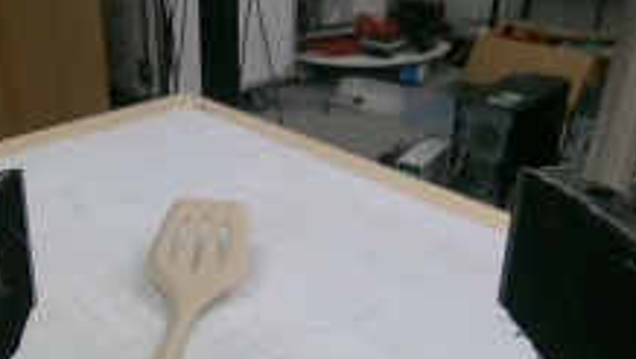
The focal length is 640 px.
Out of the spot at [80, 24] and the spot at [625, 299], which is closer in? -> spot at [625, 299]
Depth of the spot at [547, 56] from the viewer (centimeters)? Roughly is fine. -> 263
Which is at a greater distance from the camera, the spot at [570, 348] or the spot at [418, 106]? -> spot at [418, 106]
Is the spot at [287, 197] nearer to the point the photo was taken from than the spot at [401, 340]? -> No.
How far is the spot at [547, 56] away from the spot at [80, 24] (centimeters)? Roughly is fine. -> 176
